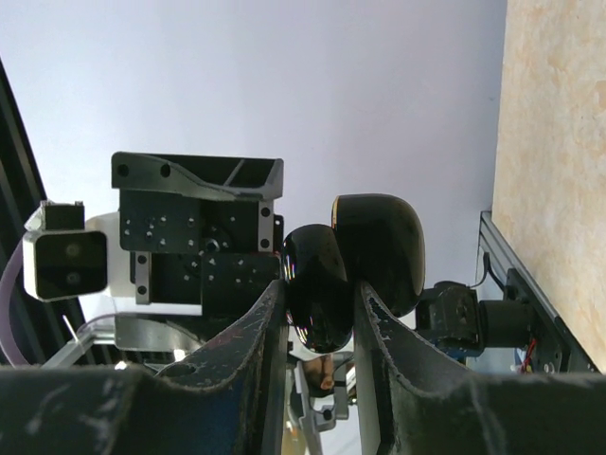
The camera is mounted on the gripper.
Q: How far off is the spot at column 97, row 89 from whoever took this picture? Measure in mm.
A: The spot at column 97, row 89 has a depth from the camera of 815mm.
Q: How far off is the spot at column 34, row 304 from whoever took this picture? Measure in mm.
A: The spot at column 34, row 304 is at a depth of 2319mm.
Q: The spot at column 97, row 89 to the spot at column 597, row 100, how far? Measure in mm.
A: The real-world distance between the spot at column 97, row 89 and the spot at column 597, row 100 is approximately 823mm.
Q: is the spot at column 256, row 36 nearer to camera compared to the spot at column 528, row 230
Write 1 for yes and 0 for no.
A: 0
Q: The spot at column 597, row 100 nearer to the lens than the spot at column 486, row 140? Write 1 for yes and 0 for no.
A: 1
